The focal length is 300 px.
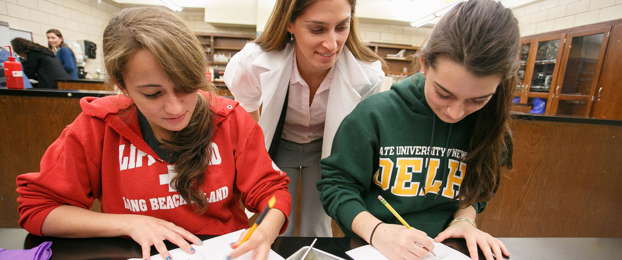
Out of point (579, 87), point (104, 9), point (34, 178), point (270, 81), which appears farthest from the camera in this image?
point (104, 9)

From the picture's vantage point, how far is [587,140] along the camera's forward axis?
1.76 m

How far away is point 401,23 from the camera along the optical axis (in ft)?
20.8

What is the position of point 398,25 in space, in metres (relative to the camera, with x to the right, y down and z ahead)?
(1.90, -2.28, 6.48)

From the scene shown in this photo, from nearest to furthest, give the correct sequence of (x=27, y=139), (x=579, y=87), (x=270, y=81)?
1. (x=270, y=81)
2. (x=27, y=139)
3. (x=579, y=87)

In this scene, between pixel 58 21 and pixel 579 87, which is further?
pixel 58 21

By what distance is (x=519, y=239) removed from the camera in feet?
2.50

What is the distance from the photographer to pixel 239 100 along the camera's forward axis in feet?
4.66

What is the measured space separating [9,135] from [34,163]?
0.66 feet

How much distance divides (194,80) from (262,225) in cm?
39

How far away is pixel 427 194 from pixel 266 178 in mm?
499

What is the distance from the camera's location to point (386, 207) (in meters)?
0.92

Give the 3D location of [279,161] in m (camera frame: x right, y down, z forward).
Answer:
(-0.15, 0.15, 1.41)

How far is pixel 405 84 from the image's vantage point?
0.98 m

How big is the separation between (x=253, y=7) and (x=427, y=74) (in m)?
6.06

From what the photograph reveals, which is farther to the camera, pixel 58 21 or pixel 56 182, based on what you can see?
pixel 58 21

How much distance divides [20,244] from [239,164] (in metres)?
0.50

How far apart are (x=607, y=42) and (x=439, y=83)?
4.33m

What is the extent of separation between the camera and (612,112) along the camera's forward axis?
3553 mm

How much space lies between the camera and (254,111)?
58.2 inches

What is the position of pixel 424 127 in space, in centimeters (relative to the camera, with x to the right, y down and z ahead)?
(35, -1, 93)

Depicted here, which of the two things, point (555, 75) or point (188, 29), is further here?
point (555, 75)

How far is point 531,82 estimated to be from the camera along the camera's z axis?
15.2ft
